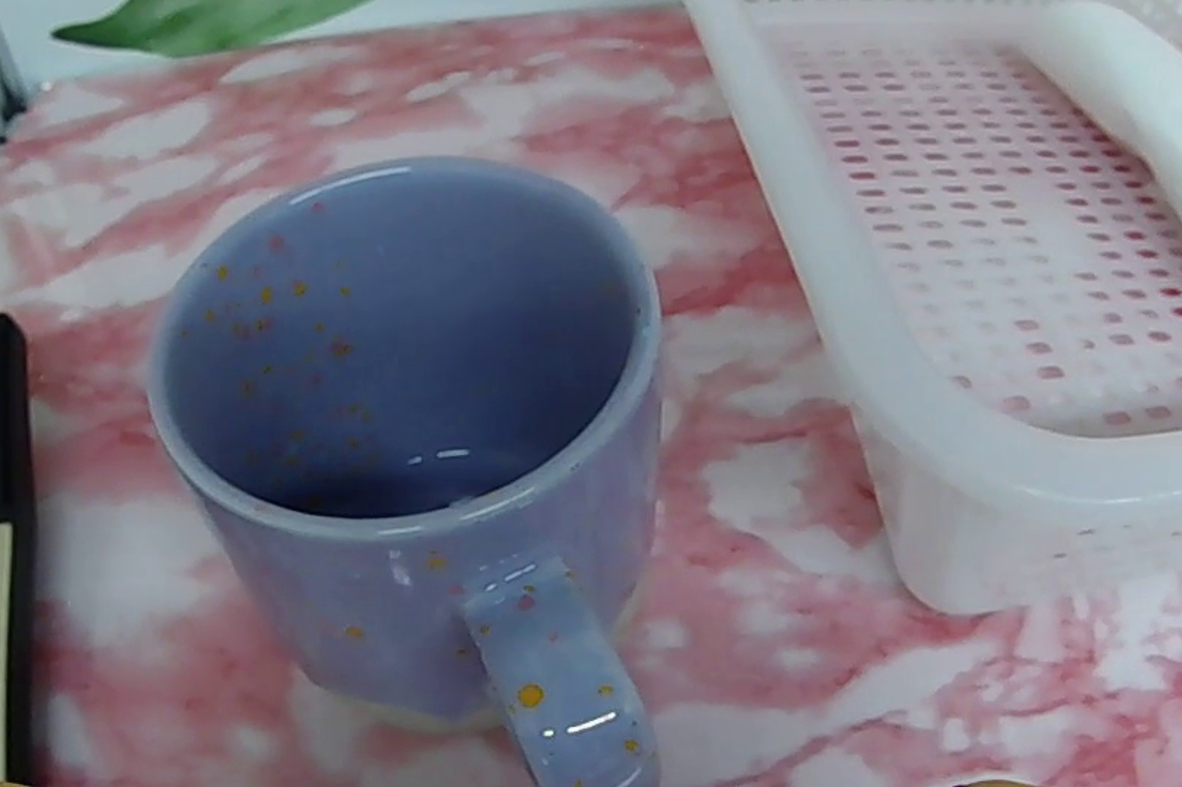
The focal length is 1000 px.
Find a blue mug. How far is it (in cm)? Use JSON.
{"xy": [407, 369], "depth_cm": 22.9}
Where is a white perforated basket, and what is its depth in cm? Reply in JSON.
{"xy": [1045, 395], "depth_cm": 24.6}
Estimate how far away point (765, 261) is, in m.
0.303
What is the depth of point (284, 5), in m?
0.470
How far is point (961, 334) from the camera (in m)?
0.265
